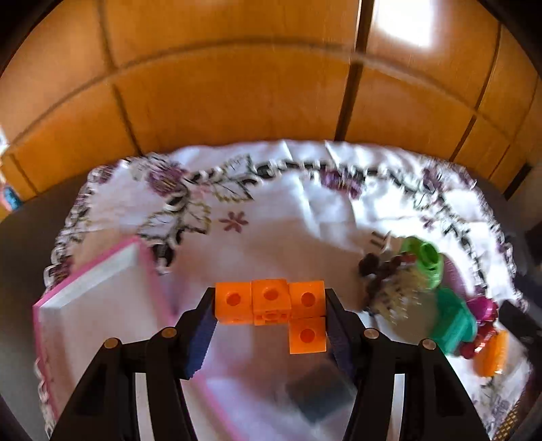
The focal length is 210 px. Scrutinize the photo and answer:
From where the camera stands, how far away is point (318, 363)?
0.466ft

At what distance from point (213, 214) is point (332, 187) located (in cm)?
14.6

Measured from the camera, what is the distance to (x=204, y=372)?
13.2 cm

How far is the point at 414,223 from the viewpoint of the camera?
0.23 meters

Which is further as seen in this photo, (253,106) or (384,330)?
(253,106)

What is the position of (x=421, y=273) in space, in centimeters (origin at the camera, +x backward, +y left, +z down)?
(-16.0, -14.6, 3.5)

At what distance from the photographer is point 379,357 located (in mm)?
57

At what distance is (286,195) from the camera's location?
23.3 centimetres

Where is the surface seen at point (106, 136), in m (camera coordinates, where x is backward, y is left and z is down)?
(-0.253, 0.292, -0.180)

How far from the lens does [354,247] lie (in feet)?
0.67

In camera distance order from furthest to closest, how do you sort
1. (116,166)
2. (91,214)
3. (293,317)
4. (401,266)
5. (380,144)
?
(380,144)
(116,166)
(91,214)
(401,266)
(293,317)

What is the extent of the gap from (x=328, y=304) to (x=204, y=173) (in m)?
0.22

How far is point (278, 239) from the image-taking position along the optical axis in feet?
0.66

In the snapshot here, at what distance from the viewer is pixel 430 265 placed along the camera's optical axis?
0.16 metres

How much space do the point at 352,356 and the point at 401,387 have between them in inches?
5.75

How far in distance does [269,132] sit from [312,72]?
0.13 m

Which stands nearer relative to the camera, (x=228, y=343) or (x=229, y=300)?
(x=229, y=300)

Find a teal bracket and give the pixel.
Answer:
(454, 322)

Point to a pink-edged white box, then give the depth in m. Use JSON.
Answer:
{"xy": [98, 302], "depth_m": 0.151}
